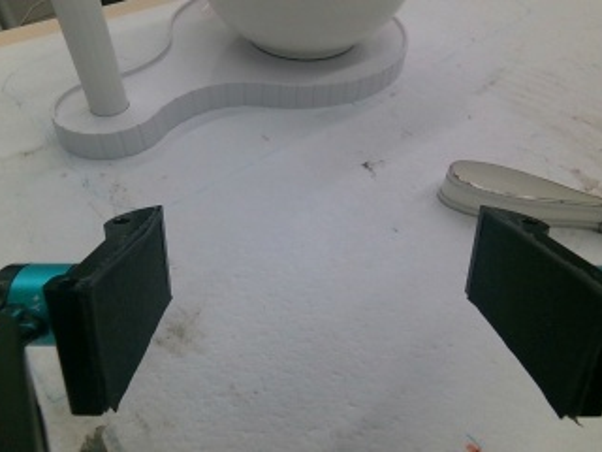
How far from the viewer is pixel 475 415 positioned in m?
0.136

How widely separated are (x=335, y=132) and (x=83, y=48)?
13.4 cm

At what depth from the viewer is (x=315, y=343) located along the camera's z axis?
0.148 m

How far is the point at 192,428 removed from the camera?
12.7cm

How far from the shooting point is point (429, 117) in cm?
25.0

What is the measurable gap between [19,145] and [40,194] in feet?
0.143

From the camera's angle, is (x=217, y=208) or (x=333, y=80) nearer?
(x=217, y=208)

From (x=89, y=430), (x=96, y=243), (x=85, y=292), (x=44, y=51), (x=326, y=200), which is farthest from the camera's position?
(x=44, y=51)

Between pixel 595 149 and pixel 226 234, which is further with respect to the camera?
pixel 595 149

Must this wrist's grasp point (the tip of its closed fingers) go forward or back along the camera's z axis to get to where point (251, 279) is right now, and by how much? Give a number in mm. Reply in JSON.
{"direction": "forward", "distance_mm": 51}

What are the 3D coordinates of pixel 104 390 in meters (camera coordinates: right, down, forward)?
(-0.034, 0.028, 0.068)

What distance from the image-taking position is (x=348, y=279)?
168 mm

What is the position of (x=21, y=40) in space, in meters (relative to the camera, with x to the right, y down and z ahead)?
(-0.207, -0.137, 0.290)

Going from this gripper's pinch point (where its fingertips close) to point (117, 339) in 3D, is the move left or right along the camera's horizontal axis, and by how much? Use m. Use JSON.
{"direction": "left", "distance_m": 0.038}

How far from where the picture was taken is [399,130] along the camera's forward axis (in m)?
0.239

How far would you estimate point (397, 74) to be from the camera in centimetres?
27.9

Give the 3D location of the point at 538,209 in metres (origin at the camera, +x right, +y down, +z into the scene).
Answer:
(0.109, -0.007, 0.191)

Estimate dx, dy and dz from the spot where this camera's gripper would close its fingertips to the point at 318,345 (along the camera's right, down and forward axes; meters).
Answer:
(0.002, 0.036, 0.034)

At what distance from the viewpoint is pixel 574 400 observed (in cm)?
7.2

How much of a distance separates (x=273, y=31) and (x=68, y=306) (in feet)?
0.676

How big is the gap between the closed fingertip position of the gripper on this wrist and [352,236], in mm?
72

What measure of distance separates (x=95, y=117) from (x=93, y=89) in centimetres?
1.4

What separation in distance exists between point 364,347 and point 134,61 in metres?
0.223

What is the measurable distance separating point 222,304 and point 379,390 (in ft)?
0.211

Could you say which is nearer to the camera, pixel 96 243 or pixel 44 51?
pixel 96 243

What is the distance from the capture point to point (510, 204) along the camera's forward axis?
0.620ft

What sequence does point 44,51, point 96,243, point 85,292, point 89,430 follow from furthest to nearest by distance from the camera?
point 44,51
point 96,243
point 89,430
point 85,292
